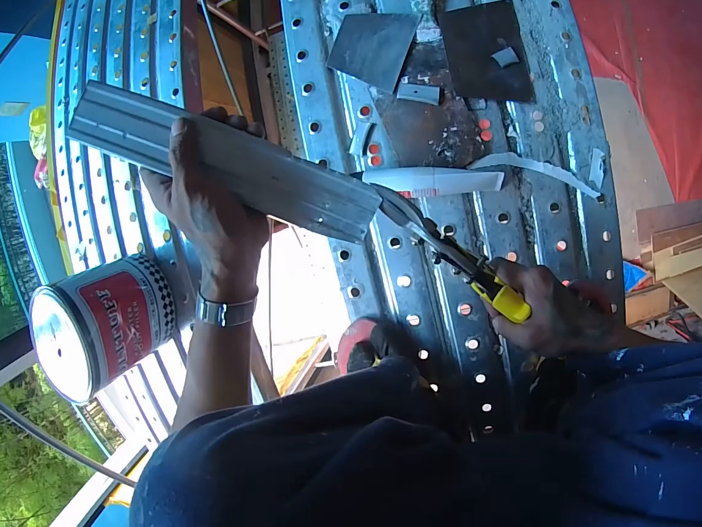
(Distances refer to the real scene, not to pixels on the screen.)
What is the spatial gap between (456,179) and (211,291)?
0.283 meters

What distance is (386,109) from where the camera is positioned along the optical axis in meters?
0.433

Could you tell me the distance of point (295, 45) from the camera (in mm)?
453

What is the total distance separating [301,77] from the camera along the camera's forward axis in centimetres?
45.8

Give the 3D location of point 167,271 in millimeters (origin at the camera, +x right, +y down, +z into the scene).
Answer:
(-299, 8, 552)

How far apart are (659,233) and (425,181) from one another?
333.5cm

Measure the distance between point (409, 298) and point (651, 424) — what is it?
350 mm

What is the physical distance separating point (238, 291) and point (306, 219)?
0.073m

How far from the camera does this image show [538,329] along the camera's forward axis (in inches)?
11.01

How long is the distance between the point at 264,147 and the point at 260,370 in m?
0.408

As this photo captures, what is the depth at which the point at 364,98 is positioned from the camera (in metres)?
0.438

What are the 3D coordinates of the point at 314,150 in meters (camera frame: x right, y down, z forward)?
(-0.052, -0.144, 0.469)

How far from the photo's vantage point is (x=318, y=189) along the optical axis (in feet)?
0.903

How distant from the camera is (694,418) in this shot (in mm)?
109

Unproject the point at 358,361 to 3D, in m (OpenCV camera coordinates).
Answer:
(0.007, 0.126, 0.476)

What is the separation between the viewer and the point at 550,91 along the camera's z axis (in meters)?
0.385

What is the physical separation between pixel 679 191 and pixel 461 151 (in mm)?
3390

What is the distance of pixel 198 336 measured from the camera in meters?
0.267
